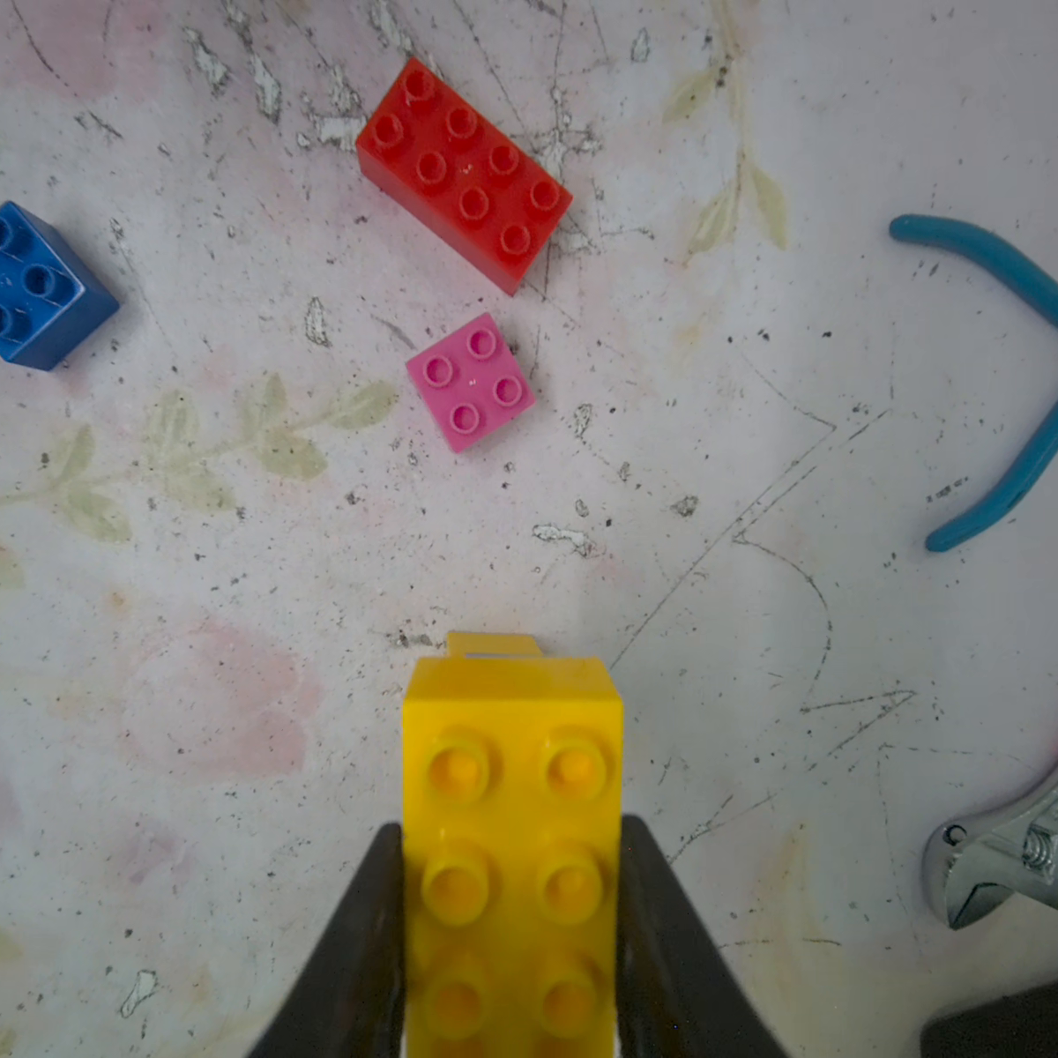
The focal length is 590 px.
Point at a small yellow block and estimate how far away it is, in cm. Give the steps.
Location: (511, 718)
Endpoints: (404, 845), (618, 846)
Size in the image = √((618 - 404)² + (846 - 845)²) = 214 px
Real size ≈ 3.1 cm
Distance = focal length · real size / size in the image = 590 · 3.1 / 214 = 8.5 cm
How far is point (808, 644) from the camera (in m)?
0.235
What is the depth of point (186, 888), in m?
0.213
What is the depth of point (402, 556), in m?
0.213
